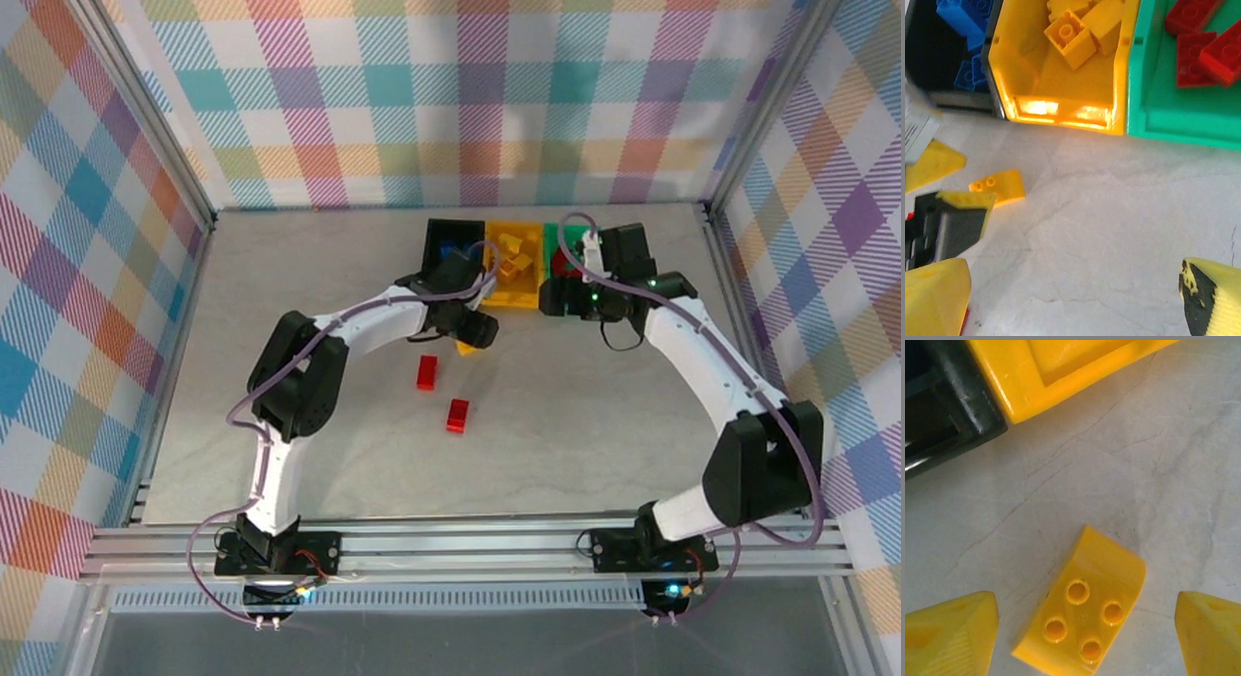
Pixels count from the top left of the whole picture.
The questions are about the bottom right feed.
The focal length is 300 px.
**Question:** Measure the gap from the fingertips to the yellow container seen at (1075, 352). Measure in cm.
**Answer:** 8.4 cm

**Question:** How far are you from the yellow lego seen at (1080, 612)? Measure from the fingertips. Measure in cm.
**Answer:** 2.2 cm

